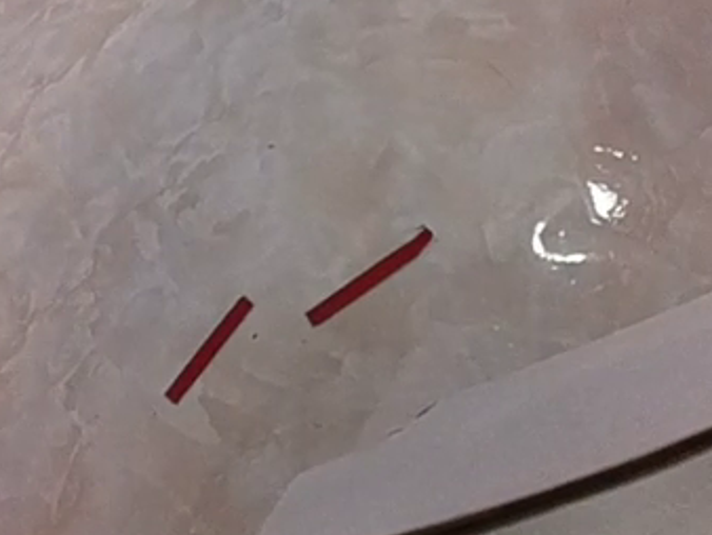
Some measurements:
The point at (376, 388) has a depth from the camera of 18.9 centimetres.
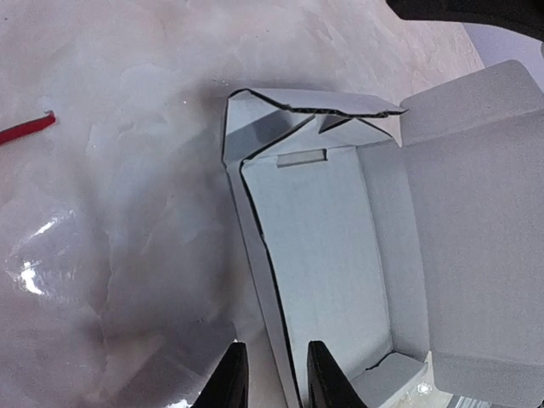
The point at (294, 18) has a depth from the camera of 14.7 centimetres.
